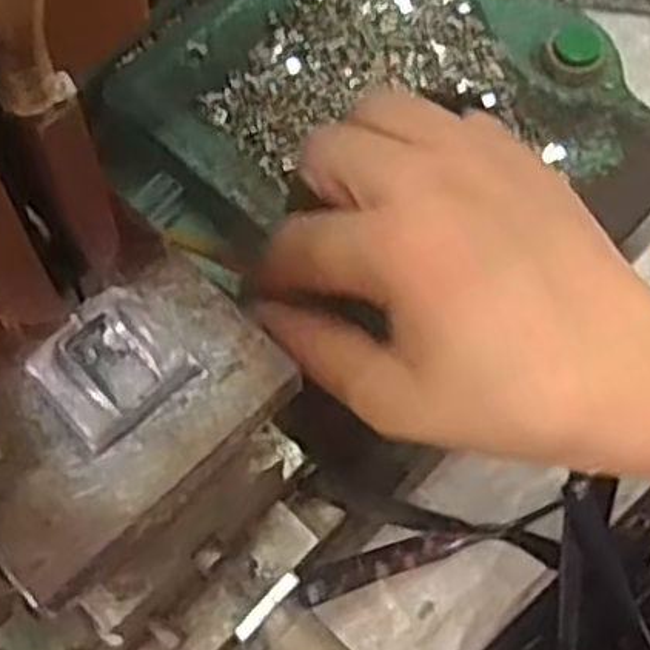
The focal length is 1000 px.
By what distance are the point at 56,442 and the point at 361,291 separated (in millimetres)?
92

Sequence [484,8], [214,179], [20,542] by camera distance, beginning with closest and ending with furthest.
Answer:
[20,542] < [214,179] < [484,8]

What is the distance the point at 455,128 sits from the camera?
11.58 inches

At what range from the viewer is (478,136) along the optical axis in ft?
0.96

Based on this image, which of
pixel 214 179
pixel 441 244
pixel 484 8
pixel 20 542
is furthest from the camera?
pixel 484 8

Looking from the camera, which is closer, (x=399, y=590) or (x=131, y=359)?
(x=131, y=359)

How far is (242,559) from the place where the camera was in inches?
13.54

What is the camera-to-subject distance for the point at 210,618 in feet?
1.12

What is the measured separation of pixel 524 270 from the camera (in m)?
0.27

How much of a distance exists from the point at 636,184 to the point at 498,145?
14.7 cm

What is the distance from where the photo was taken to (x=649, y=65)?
517 mm

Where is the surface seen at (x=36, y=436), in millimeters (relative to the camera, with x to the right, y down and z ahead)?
(-68, 26, 237)

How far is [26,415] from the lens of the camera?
23.8cm

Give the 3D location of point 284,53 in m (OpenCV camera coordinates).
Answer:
(-0.017, -0.116, 0.421)

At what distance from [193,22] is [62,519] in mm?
259

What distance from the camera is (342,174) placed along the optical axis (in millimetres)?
295

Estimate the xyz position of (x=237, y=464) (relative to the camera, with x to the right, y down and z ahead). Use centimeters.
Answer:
(-2.6, 4.1, 30.3)

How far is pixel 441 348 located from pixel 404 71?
181 mm

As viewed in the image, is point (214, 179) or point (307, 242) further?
point (214, 179)

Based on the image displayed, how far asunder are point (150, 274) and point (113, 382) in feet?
0.11

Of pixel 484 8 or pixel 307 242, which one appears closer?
pixel 307 242

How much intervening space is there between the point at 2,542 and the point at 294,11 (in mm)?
279

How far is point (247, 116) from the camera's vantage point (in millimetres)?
411
